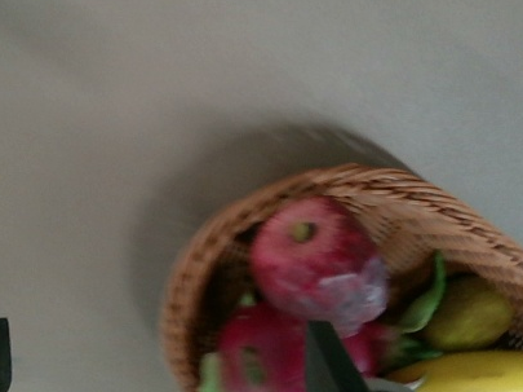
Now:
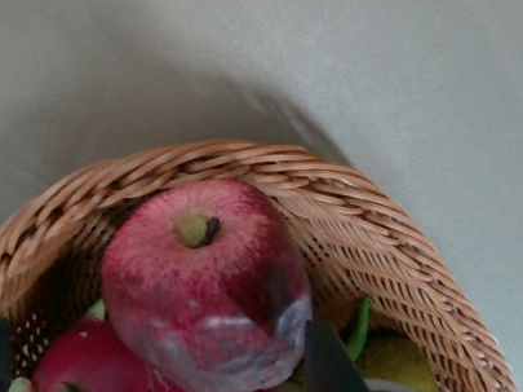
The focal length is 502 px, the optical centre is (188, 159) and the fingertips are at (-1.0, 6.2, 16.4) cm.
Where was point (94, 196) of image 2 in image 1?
[231, 226]
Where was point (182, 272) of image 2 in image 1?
[299, 257]
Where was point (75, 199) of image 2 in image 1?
[219, 231]
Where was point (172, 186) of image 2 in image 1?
[278, 209]
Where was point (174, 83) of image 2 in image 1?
[258, 138]
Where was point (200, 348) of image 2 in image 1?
[321, 298]
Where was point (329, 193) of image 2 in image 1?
[382, 188]
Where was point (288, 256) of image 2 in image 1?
[360, 234]
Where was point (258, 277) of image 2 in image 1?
[345, 250]
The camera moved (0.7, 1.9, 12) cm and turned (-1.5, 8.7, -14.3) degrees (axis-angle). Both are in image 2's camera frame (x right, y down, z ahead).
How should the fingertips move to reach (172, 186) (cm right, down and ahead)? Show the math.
Match in image 1: (278, 209)
Lens distortion: small
Corrected for the turn = (278, 209) rotated by (1.5, -8.7, 14.3) degrees = (188, 206)
Shift in y = 206 - 186 = 20 px
Pixels from centre = 206 - 159 = 47 px
Depth = (focal length × move down - pixels from centre × move ahead) / shift = (502 × 1.9 - 47 × 12) / 20 = (953.8 - 564) / 20 = 389.8 / 20 = 19.5 cm
Right of the camera = (x - centre x) × depth / focal length = (172 - 188) × 19.5 / 502 = -0.6 cm
Down from the camera = (y - centre y) × depth / focal length = (186 - 159) × 19.5 / 502 = 1.0 cm
From the fingertips = (right, down, depth) - fingertips = (-0.6, 1.0, 19.5) - (-1.0, 6.2, 16.4) = (0.4, -5.2, 3.1) cm
Would the fingertips close on that exact spot? no
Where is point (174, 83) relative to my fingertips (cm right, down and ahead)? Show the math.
Match in image 1: (258, 138)
Lens distortion: small
Corrected for the turn = (258, 138) rotated by (1.5, -8.7, 14.3) degrees = (187, 134)
Shift in y = 134 - 83 = 51 px
Pixels from centre = 134 - 159 = -25 px
Depth = (focal length × move down - pixels from centre × move ahead) / shift = (502 × 1.9 - (-25) × 12) / 51 = (953.8 - (-300)) / 51 = 1253.8 / 51 = 24.6 cm
Right of the camera = (x - centre x) × depth / focal length = (174 - 188) × 24.6 / 502 = -0.7 cm
Down from the camera = (y - centre y) × depth / focal length = (83 - 159) × 24.6 / 502 = -3.7 cm
From the fingertips = (right, down, depth) - fingertips = (-0.7, -3.7, 24.6) - (-1.0, 6.2, 16.4) = (0.3, -9.9, 8.2) cm
Would the fingertips close on that exact spot? no
